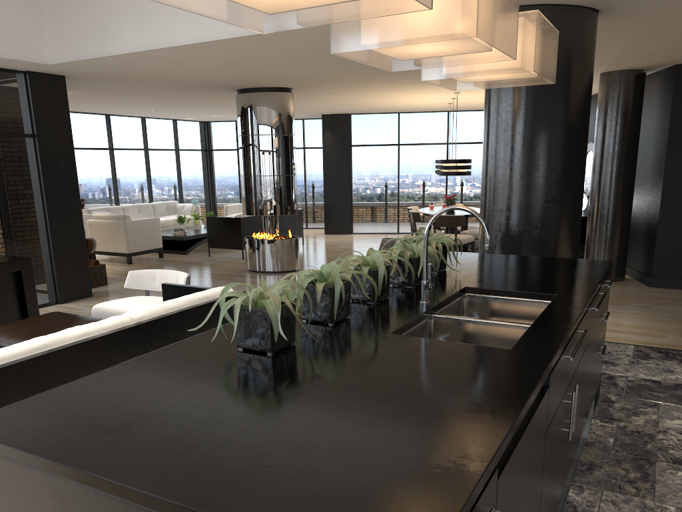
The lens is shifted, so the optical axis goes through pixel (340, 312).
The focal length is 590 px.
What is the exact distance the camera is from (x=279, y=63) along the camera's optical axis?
21.3 ft

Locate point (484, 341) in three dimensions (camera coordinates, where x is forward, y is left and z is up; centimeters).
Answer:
(237, -58, -12)

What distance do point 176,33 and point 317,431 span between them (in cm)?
520

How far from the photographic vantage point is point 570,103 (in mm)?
4454

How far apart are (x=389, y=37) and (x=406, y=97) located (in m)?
8.74

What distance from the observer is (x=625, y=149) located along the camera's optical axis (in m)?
7.67

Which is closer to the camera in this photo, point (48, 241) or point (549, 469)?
point (549, 469)

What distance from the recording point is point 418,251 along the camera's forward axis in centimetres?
279

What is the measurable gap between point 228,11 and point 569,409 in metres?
1.85

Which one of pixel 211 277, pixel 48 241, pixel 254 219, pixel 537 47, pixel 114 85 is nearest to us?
pixel 537 47

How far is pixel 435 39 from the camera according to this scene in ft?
6.41

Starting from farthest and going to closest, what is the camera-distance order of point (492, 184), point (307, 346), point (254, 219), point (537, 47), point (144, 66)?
point (254, 219)
point (144, 66)
point (492, 184)
point (537, 47)
point (307, 346)

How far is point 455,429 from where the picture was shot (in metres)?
1.33

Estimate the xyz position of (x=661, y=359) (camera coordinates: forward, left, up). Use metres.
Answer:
(4.30, -2.35, -0.35)

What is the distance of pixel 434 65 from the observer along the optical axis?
2504mm

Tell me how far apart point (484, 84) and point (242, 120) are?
6.14 m

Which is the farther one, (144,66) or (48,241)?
(48,241)

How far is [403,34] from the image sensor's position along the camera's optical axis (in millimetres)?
2003

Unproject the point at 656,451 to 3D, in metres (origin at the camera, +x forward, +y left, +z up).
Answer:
(2.97, -1.59, -0.70)

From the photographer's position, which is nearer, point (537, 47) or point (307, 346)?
point (307, 346)

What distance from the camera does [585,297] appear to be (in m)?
2.58

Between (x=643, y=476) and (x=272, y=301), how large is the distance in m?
2.03

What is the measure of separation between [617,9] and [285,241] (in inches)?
222
